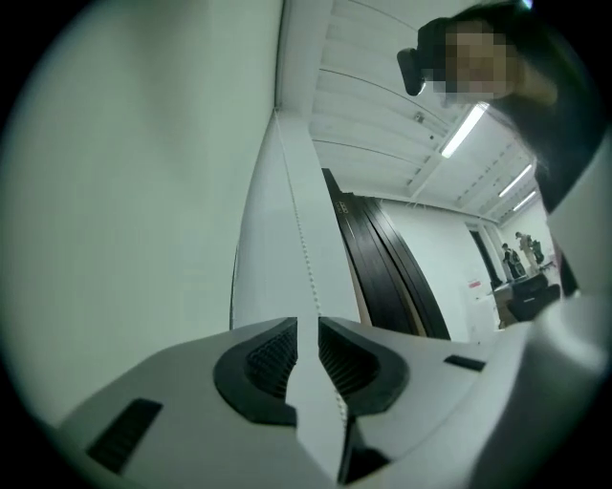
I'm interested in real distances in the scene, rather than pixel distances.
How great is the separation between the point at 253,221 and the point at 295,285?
0.191 meters

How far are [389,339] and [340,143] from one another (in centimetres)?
190.8

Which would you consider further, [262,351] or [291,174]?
[291,174]

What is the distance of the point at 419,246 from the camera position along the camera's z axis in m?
1.858

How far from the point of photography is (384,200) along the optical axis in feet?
7.264

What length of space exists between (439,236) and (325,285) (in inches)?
116.52

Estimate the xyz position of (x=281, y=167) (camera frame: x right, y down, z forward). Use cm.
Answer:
(-9.0, -28.0, 48.0)

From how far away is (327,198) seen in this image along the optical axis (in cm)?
43.5

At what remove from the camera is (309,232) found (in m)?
0.361

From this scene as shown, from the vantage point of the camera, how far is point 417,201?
2.237 metres

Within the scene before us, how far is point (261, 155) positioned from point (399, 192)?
97.21 inches

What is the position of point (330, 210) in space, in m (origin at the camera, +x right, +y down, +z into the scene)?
(0.069, -0.100, 0.411)

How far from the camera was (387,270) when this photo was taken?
1.758 ft

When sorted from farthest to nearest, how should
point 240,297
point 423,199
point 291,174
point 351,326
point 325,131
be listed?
point 423,199
point 325,131
point 291,174
point 240,297
point 351,326

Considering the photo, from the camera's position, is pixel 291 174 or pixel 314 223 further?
pixel 291 174

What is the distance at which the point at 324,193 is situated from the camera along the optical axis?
445 mm

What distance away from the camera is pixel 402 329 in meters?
0.422

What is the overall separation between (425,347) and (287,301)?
25.4 centimetres

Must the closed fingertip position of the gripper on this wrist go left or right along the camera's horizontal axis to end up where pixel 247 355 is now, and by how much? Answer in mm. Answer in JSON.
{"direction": "left", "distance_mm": 34}

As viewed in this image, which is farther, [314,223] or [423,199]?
[423,199]

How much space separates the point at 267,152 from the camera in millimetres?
522

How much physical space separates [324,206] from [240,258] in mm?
269

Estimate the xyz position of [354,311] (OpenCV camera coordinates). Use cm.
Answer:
(10.1, 14.3, 28.2)

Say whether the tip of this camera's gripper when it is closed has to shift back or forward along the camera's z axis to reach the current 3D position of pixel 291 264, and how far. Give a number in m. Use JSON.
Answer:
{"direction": "forward", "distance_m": 0.203}

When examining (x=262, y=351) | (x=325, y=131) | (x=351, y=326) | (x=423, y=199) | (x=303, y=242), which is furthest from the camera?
(x=423, y=199)

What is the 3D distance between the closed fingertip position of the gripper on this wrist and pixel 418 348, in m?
0.076

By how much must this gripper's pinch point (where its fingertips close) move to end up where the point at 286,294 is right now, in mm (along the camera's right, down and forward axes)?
(-49, 47, 169)
